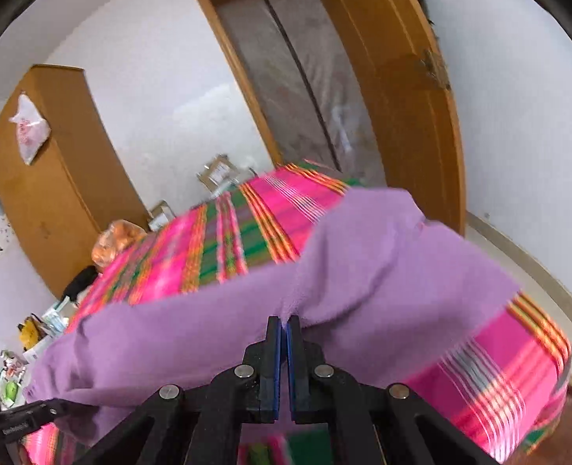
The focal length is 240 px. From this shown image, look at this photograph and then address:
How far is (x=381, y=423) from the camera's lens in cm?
5.5

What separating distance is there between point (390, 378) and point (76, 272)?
5.338ft

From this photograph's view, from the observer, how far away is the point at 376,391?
0.211 feet

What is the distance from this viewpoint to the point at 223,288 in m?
0.239

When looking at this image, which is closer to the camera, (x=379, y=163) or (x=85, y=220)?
(x=85, y=220)

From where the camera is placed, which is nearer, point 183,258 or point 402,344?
point 402,344

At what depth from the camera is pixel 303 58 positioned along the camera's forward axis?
146.5cm

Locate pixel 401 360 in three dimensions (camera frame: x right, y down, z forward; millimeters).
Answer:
(75, 79, 125)

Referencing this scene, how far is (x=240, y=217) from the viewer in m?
0.479

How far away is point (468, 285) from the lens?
0.485 ft

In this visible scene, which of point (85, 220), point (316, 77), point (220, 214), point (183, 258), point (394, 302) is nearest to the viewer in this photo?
point (394, 302)

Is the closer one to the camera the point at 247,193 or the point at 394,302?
the point at 394,302

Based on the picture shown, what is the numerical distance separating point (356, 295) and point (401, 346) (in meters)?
0.054

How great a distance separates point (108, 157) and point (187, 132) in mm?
567

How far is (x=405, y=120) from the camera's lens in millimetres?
1136

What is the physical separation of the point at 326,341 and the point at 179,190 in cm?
160.4

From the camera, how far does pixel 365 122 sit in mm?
1725

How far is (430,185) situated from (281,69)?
1.290m

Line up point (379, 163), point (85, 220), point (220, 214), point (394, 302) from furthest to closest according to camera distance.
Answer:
point (379, 163) → point (85, 220) → point (220, 214) → point (394, 302)

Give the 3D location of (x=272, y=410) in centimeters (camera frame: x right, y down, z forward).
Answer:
(-0.4, 5.4, 5.9)

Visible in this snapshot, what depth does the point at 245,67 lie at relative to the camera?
1446mm

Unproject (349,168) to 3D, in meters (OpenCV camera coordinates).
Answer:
(0.514, -0.523, 1.871)

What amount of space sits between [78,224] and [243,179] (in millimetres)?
975
